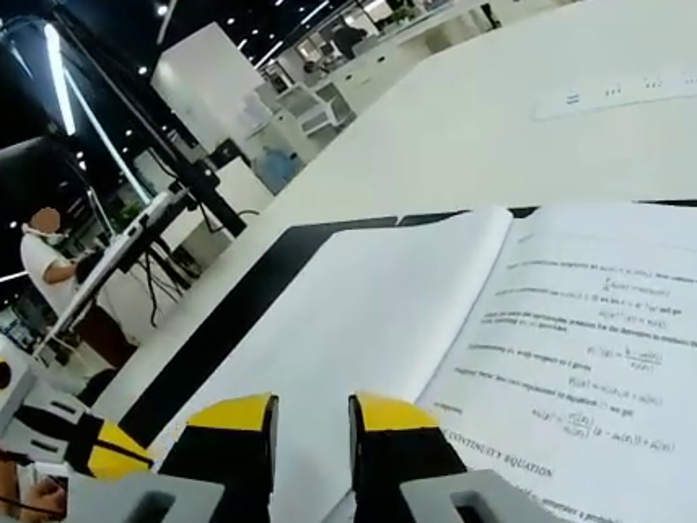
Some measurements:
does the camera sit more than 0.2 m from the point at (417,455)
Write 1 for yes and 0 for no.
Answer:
0
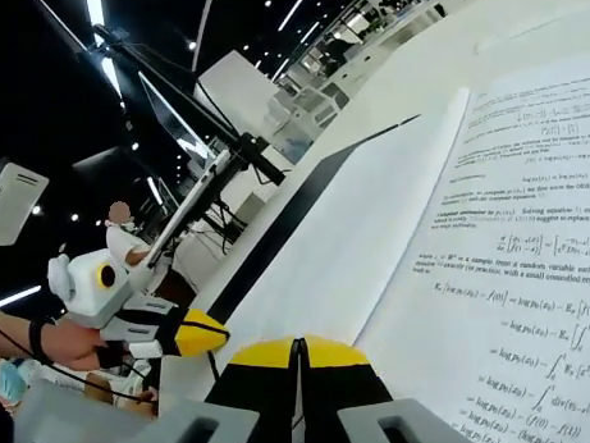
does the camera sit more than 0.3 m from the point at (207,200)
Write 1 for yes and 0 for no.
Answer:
1
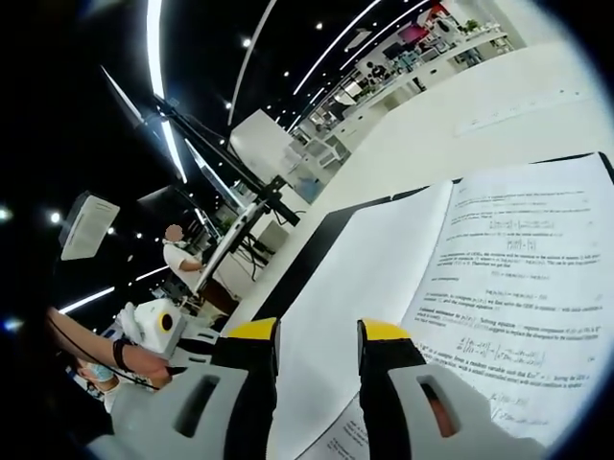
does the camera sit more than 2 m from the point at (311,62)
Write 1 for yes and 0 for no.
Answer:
1
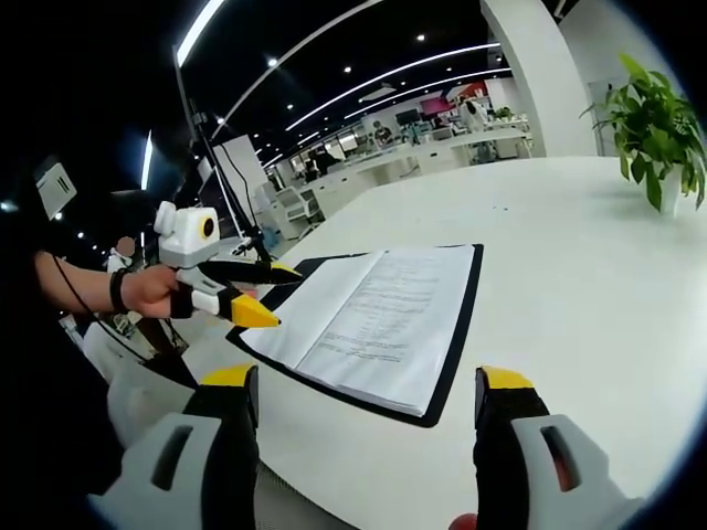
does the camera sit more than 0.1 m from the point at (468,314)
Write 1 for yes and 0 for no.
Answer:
1
